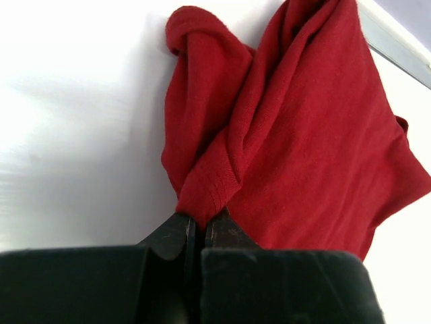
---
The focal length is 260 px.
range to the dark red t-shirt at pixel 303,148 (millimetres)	172
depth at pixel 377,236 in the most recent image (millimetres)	304
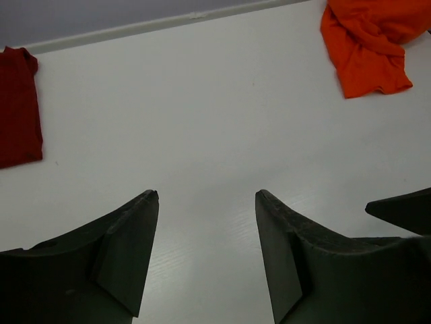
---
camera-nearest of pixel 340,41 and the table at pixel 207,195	table at pixel 207,195
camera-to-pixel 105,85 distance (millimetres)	478
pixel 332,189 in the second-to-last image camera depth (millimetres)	196
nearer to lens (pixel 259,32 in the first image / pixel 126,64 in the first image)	pixel 126,64 in the first image
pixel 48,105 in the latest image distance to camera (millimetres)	453
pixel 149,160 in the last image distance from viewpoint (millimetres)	423
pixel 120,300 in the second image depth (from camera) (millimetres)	90
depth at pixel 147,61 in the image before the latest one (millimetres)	141
